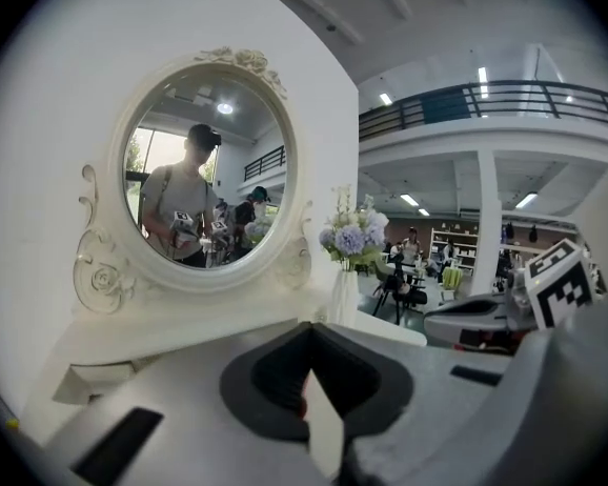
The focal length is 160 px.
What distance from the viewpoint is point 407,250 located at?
2900 millimetres

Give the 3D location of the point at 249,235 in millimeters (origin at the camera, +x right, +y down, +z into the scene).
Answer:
(-157, -23, 449)

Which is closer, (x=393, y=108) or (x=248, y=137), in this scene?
(x=248, y=137)

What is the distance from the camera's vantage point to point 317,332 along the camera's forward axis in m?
0.092

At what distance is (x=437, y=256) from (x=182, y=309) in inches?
242.42

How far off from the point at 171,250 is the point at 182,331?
181 mm

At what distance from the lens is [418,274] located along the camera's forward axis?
2614 millimetres

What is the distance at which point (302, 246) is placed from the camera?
54.0 cm

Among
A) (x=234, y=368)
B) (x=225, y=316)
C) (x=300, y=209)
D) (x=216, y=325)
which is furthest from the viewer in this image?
(x=300, y=209)

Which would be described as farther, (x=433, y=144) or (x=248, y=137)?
(x=433, y=144)

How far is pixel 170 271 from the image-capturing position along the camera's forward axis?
289mm

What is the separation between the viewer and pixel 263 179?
1.530 ft

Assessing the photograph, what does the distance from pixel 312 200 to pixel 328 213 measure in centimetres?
10.7

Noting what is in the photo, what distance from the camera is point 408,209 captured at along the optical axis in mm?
4311

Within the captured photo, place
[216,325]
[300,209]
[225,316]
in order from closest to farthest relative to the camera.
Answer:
[216,325] < [225,316] < [300,209]

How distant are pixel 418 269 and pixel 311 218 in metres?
3.203

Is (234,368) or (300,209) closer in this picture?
(234,368)

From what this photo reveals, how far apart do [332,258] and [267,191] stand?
0.291 m

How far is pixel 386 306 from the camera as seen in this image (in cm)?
222.8

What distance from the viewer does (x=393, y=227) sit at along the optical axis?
470.3 cm

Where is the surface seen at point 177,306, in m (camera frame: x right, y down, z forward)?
(-0.298, 0.147, 0.305)

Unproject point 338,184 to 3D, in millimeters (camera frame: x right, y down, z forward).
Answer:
(148, -257, 661)

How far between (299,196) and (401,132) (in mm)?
2960
